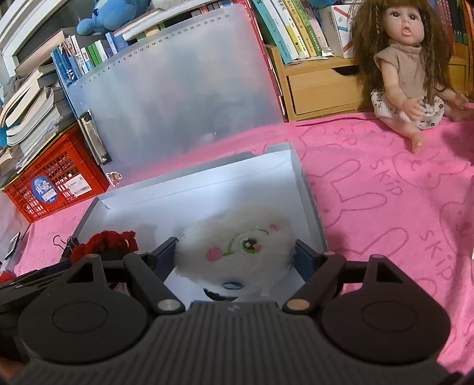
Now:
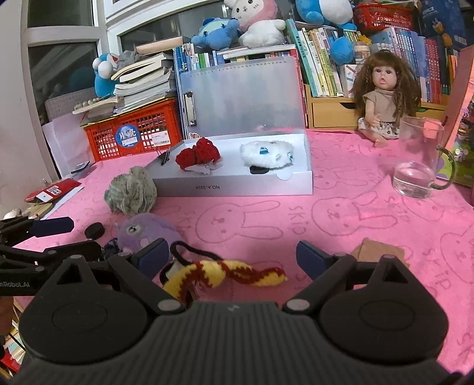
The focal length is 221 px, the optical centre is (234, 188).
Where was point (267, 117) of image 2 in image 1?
[217, 116]
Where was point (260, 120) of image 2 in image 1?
[205, 124]
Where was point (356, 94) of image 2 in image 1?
[358, 52]
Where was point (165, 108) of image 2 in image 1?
[65, 145]
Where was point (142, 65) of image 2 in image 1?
[20, 96]
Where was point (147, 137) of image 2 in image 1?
[63, 187]
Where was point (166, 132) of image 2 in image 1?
[80, 176]
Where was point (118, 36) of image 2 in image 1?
[14, 56]
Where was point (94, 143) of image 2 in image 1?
[19, 204]
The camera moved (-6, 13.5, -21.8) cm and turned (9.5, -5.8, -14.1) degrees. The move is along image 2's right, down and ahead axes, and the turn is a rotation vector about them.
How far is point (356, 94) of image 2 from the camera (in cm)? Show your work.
Same point in image 1: (358, 52)
Lens distortion: too large to triangulate
Estimated depth: about 47.3 cm
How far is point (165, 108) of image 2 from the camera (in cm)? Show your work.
Same point in image 1: (65, 145)
Lens distortion: too large to triangulate
Estimated depth: about 57.6 cm
